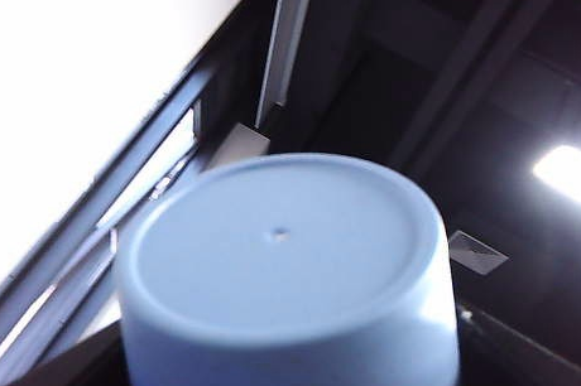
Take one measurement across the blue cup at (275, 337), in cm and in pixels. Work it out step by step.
True span ~ 5.5 cm
Edges: (125, 352), (456, 321)
Apparent span = sqrt((456 - 125)**2 + (352 - 321)**2) = 332 px
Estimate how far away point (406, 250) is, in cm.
9.2
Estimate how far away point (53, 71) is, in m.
1.113
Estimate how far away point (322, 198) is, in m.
0.103
